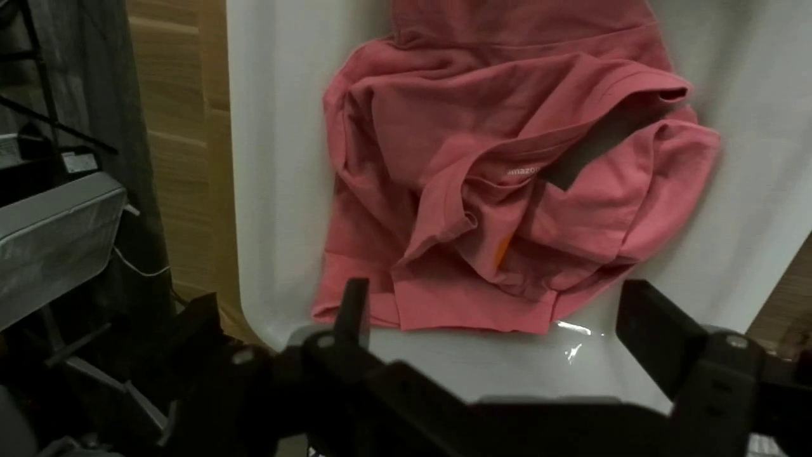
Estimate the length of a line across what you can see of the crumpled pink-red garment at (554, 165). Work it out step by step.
Physical size ≈ 22.4 cm
Endpoints: (330, 159), (711, 170)
Apparent size = √((711 − 330)² + (170 − 159)²) = 381 px
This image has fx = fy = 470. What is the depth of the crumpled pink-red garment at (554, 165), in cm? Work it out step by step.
Distance from the camera = focal length × physical size / apparent size = 470 × 22.4 / 381 = 27.6 cm
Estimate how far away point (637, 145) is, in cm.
25.3
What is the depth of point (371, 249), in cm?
36.4
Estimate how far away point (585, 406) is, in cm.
9.5
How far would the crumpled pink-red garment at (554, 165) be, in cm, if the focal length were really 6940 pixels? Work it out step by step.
Distance from the camera = focal length × physical size / apparent size = 6940 × 22.4 / 381 = 408.0 cm
